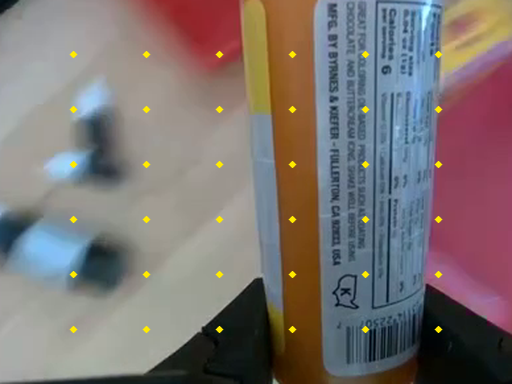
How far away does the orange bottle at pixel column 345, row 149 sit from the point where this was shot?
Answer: About 6.4 cm.
